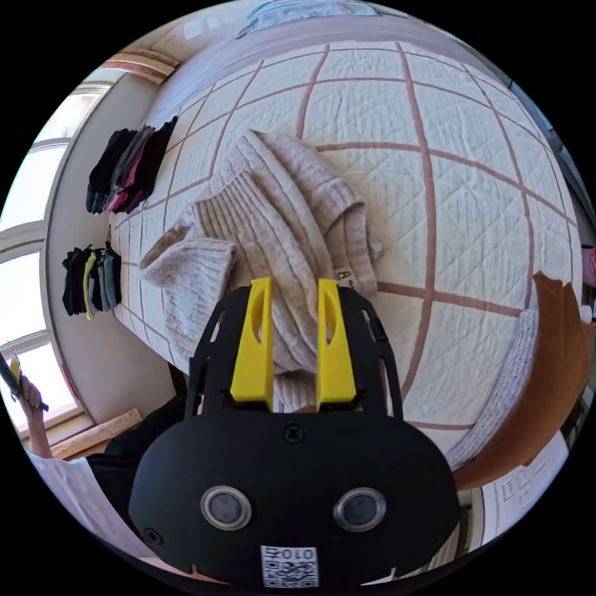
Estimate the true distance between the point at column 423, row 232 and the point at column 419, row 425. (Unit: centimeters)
24.8 cm
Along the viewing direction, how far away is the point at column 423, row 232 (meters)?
0.145 m
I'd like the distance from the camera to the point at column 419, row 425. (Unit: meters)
0.172 m
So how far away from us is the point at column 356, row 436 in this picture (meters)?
0.044 m
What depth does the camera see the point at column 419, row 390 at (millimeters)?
168 mm
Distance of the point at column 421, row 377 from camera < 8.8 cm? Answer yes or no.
no
